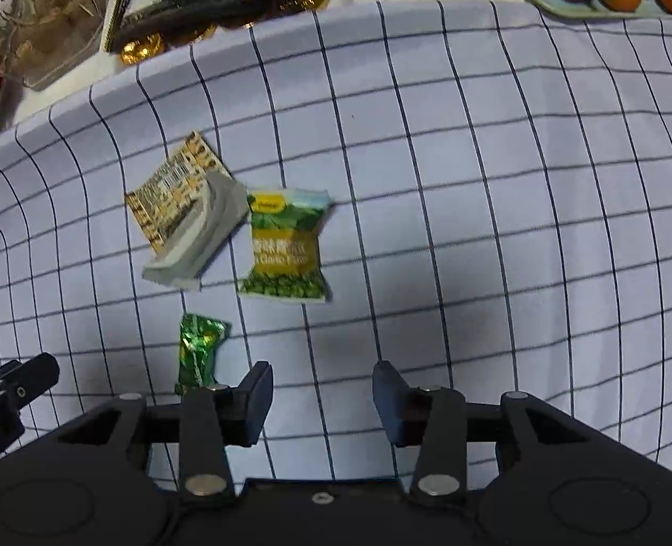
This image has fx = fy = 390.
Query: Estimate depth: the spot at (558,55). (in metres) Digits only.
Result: 0.214
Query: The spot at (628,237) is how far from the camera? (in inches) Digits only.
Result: 8.3
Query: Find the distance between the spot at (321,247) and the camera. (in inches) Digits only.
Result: 9.4
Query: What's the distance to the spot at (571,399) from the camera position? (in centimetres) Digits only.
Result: 21.4
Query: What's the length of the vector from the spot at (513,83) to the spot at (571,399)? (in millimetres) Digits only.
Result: 206
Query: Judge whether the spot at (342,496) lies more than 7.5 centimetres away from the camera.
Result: nope
